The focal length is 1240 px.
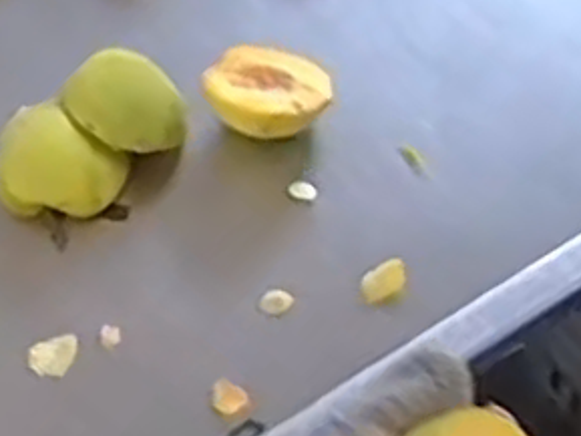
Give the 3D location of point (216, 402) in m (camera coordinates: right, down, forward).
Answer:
(-0.031, 0.078, 0.526)

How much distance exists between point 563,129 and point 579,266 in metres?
0.117

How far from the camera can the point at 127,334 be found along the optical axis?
0.551 meters

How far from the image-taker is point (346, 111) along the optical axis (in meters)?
0.600

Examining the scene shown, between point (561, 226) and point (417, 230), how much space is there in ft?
0.221

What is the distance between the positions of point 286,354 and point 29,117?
6.31 inches

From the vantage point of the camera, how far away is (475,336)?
47.9cm

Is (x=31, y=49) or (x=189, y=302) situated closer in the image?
(x=189, y=302)

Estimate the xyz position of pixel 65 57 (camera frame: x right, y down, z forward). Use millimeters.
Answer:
(-111, -80, 634)

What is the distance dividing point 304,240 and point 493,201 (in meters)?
0.091

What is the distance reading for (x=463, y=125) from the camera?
0.597 metres

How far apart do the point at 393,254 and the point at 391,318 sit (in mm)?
32

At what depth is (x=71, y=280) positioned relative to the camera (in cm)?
56.9

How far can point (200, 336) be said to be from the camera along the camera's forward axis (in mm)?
552

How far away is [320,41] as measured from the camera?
0.632 m

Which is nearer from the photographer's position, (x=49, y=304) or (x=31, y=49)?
(x=49, y=304)

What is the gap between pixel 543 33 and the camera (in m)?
0.618

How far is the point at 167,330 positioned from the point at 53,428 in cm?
6.4

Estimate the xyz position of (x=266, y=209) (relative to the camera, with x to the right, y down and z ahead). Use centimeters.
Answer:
(-1.1, -0.4, 58.8)

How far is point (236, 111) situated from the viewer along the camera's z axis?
58.0cm
